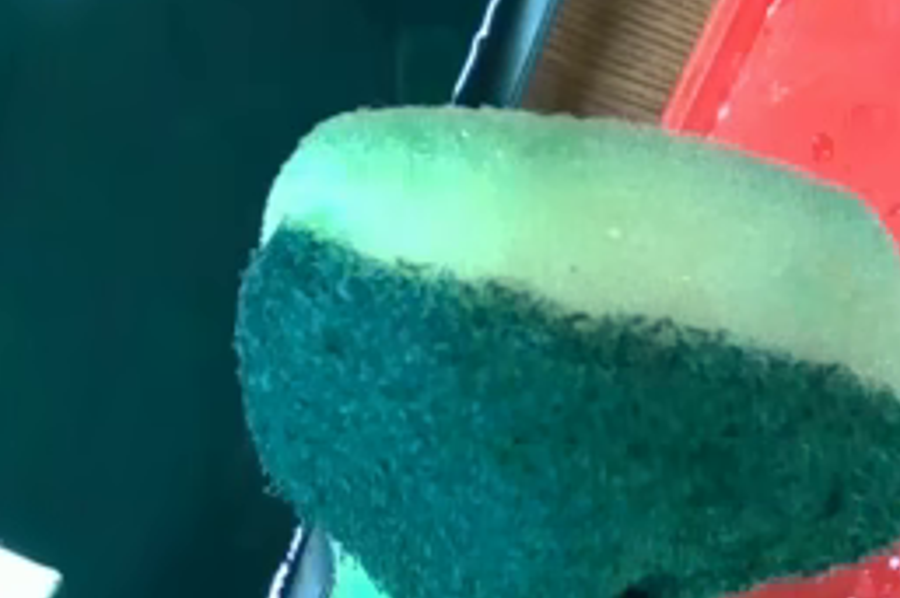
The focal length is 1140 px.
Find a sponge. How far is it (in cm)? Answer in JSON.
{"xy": [604, 403], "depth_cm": 7.3}
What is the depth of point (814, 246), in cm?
8.2
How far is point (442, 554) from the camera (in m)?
0.075
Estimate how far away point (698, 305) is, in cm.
7.5
